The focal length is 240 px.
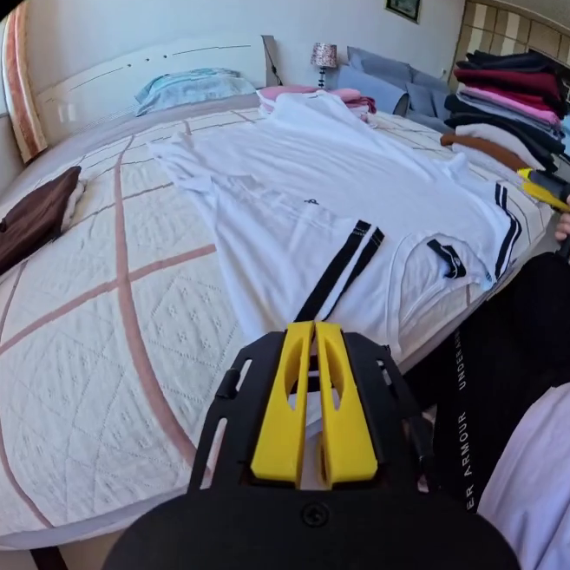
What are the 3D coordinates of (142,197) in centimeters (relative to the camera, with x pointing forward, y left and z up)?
(35.7, 23.2, 15.1)

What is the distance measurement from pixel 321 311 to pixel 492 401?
296 millimetres

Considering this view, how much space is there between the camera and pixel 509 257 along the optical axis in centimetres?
33.9

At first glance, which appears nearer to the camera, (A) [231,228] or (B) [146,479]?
(B) [146,479]

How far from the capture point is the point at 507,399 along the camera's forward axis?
222 millimetres

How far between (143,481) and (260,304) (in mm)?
194

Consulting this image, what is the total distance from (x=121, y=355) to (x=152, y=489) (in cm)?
12.6

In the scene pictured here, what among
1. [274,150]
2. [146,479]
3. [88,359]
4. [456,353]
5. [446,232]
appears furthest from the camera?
[274,150]

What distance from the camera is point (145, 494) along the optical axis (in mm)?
147

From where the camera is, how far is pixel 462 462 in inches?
8.05

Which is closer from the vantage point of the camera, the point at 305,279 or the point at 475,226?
the point at 305,279

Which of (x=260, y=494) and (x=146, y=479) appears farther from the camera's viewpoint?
(x=146, y=479)

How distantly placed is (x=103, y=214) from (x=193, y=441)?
37.0 cm

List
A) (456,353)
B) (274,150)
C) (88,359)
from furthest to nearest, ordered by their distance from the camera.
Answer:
(274,150) → (456,353) → (88,359)

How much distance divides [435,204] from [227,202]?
32.9cm

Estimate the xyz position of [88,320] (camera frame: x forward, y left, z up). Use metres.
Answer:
(0.195, 0.195, -0.026)

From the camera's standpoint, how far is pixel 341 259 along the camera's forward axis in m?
0.249

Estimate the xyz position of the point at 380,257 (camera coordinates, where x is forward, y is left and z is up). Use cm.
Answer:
(25.8, -10.5, 3.3)

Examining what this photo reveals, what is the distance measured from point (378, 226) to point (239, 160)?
302 millimetres

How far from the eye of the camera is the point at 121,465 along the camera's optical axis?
0.464 feet

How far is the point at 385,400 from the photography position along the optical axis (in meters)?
0.072

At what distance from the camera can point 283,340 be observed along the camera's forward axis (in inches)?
4.25

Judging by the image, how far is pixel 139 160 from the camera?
51.2cm
